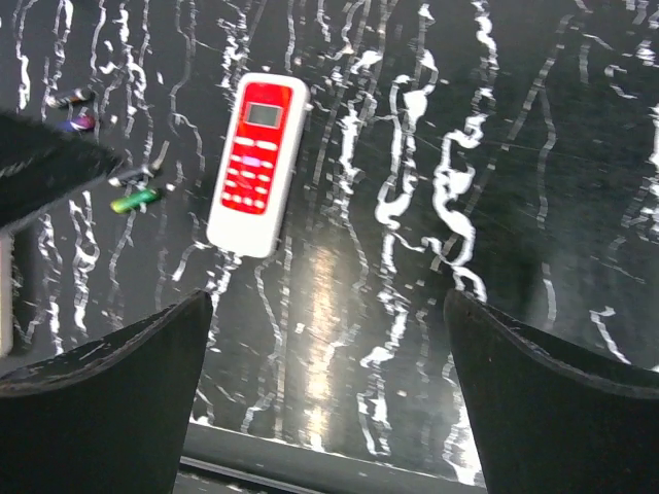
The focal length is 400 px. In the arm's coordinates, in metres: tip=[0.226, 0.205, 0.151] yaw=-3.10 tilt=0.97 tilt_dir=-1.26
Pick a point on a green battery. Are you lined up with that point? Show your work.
Green battery: pixel (122, 205)
Spot straight below the gripper: (403, 288)
Offset right in the picture ≈ -0.239 m
Offset up in the picture ≈ 0.070 m
Picture right, in the arm's axes = (cos(yaw), sin(yaw)) = (cos(-3.10), sin(-3.10)) = (-0.999, -0.042)
Picture up, in the arm's axes = (-sin(yaw), cos(yaw)) = (0.042, -0.999)
Move = offset right × picture right + offset up × picture up = -0.239 × (-0.999, -0.042) + 0.070 × (0.042, -0.999) = (0.242, -0.060) m
Target = tip + move = (0.226, 0.205) + (0.242, -0.060) = (0.468, 0.145) m
Length of the move = √(0.242² + (-0.060)²) = 0.249 m
Lined up (within 0.02 m)? 0.249 ≥ 0.02, so no
